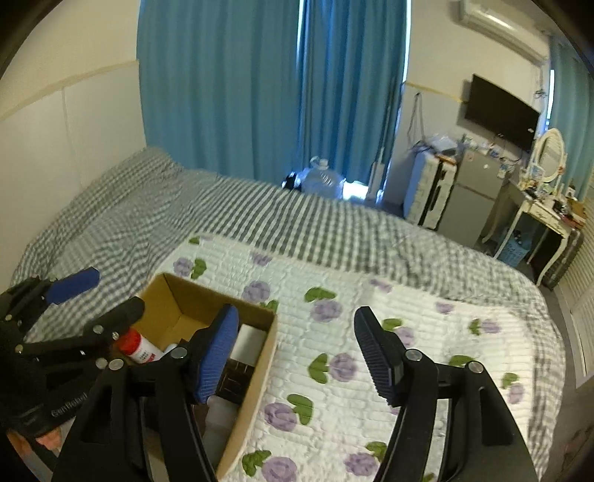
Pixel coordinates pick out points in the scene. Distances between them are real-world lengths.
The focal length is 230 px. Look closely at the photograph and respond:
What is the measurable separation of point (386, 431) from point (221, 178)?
738 millimetres

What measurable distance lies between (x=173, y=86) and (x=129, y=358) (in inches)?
43.68

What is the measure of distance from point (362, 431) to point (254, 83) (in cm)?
167.7

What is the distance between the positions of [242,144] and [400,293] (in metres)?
1.354

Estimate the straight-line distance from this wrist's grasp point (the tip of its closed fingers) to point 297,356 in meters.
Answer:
0.214

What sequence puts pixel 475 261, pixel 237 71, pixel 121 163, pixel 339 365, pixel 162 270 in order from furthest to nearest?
pixel 237 71, pixel 121 163, pixel 475 261, pixel 162 270, pixel 339 365

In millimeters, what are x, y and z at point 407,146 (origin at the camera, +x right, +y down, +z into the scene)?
(952, -887, 1673)

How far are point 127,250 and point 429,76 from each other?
2168 millimetres

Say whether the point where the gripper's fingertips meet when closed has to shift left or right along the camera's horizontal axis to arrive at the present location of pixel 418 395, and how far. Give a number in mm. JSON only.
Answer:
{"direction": "right", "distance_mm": 39}

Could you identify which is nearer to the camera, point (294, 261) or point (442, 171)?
point (294, 261)

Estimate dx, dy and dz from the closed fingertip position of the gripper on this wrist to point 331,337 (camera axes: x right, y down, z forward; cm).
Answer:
(5.1, 9.6, 19.1)

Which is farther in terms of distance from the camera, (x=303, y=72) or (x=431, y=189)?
(x=303, y=72)

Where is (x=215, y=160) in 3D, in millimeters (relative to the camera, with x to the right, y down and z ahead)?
(-479, -523, 1229)

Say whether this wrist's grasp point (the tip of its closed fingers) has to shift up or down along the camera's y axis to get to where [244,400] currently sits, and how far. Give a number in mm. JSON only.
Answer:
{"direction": "down", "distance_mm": 106}

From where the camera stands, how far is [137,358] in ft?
0.670

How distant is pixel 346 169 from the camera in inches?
83.02

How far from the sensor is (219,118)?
1.101 metres

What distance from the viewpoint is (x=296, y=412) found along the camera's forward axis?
0.815ft

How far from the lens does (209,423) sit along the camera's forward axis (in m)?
0.201

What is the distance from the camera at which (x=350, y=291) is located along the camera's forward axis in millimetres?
367

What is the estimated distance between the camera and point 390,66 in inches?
53.06

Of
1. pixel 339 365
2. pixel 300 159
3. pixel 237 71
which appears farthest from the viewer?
pixel 300 159

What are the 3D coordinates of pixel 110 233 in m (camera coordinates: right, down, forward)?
(-0.442, -0.036, 0.409)

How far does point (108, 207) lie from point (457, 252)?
1.046m

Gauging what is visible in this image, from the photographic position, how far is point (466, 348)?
28.0 centimetres

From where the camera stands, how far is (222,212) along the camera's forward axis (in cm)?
51.5
